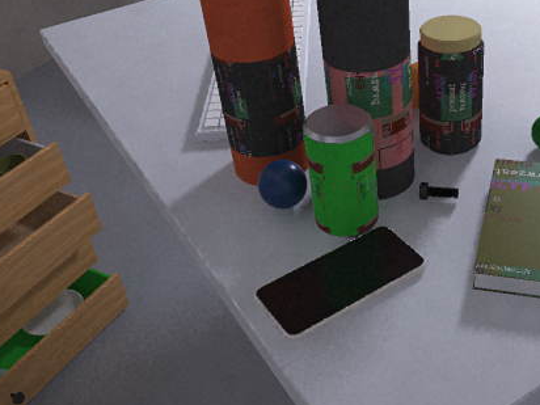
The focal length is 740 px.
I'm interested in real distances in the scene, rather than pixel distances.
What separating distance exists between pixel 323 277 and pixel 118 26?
702 mm

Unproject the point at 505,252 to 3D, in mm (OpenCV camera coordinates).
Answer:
(216, 47, 664)

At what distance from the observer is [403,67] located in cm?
70.1

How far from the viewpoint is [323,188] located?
71.1 centimetres

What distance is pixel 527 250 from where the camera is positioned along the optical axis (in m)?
0.661

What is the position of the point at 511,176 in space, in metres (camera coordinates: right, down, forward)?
(0.252, -0.027, 0.749)

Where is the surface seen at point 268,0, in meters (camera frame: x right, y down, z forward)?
(-0.002, -0.193, 0.704)

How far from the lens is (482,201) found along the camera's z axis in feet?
2.486

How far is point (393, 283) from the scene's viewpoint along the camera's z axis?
0.676m

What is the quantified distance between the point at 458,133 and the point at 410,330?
10.41 inches

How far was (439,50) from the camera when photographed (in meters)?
0.748

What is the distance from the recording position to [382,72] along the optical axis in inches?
27.20

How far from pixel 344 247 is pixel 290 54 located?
204 millimetres

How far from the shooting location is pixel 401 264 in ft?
2.271

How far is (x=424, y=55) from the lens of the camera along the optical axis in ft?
2.511
